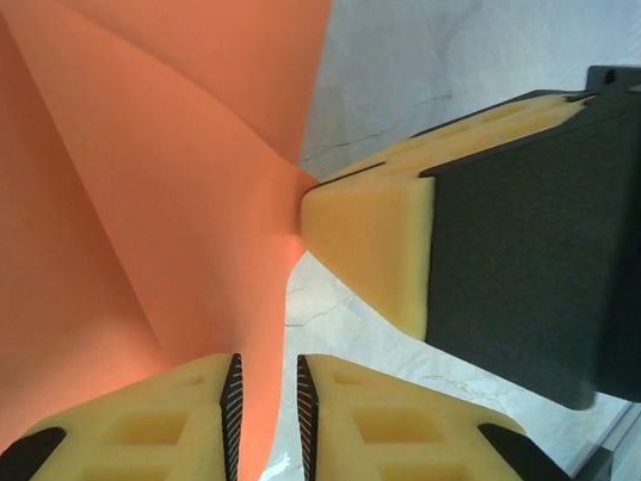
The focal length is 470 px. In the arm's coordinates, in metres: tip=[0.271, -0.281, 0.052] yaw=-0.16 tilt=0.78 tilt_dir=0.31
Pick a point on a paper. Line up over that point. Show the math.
Paper: at (130, 152)
Spot straight below the gripper: (182, 330)
Offset right in the image ≈ -0.013 m
Offset up in the image ≈ 0.044 m
Image right, in the arm's axes = (cos(yaw), sin(yaw)) = (cos(-0.16), sin(-0.16)) = (0.987, -0.159)
Image up, in the arm's axes = (-sin(yaw), cos(yaw)) = (0.159, 0.987)
Move = offset right × image right + offset up × image up = -0.013 × (0.987, -0.159) + 0.044 × (0.159, 0.987) = (-0.006, 0.045) m
Goal = tip + move = (0.271, -0.281) + (-0.006, 0.045) = (0.265, -0.236) m
Length of the move = √((-0.006)² + 0.045²) = 0.045 m
Lined up already (within 0.02 m)? 0.045 ≥ 0.02, so no
